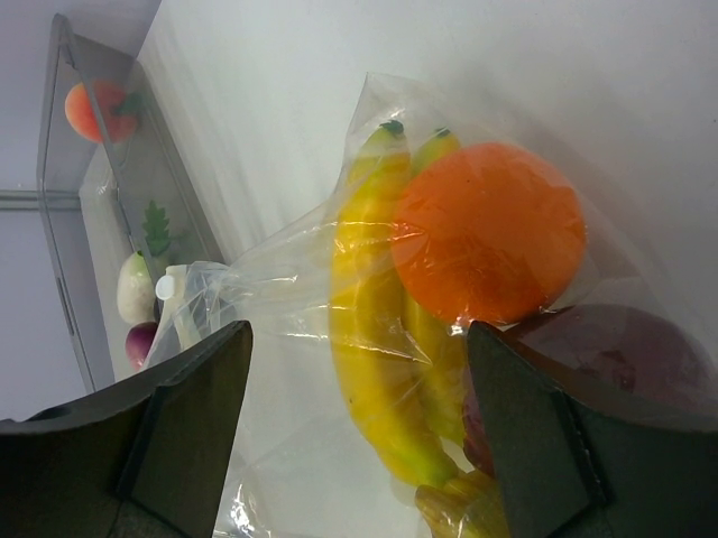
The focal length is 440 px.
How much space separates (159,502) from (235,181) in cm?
37.0

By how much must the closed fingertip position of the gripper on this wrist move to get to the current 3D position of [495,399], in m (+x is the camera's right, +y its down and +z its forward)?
(0.038, 0.016, -0.028)

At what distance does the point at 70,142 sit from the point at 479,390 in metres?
0.717

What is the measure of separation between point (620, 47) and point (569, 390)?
17.0 centimetres

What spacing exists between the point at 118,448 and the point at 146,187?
42.3 centimetres

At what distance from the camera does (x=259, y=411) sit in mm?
426

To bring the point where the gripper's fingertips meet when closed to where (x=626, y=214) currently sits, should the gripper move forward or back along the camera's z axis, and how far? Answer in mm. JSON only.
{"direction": "forward", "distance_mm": 40}

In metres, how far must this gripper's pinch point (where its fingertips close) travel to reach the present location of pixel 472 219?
0.055

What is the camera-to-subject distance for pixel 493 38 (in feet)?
0.736

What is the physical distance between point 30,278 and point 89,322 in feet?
0.399

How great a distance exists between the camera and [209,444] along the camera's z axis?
10.9 cm

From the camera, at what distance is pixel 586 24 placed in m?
0.193

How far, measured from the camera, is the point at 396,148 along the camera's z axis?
0.638 feet

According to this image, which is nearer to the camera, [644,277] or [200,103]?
[644,277]

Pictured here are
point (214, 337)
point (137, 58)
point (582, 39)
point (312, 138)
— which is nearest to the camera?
point (214, 337)

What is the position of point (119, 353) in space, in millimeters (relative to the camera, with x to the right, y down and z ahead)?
(-421, 138, 752)

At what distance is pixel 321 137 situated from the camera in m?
0.326

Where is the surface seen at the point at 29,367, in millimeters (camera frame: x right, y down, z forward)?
(-563, 158, 733)

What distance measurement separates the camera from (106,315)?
2.597ft

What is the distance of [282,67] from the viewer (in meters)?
0.351

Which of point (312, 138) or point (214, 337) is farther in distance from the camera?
point (312, 138)

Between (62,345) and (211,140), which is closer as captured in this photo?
(211,140)

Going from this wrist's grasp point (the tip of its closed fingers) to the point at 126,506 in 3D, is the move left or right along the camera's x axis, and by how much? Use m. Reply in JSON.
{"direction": "left", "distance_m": 0.037}

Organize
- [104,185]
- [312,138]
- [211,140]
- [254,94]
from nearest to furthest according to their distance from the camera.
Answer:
1. [312,138]
2. [254,94]
3. [211,140]
4. [104,185]

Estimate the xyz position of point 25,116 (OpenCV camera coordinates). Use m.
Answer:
(-0.488, -0.228, 0.627)

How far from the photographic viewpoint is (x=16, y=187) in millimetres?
781

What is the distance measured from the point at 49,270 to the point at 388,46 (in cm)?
80.3
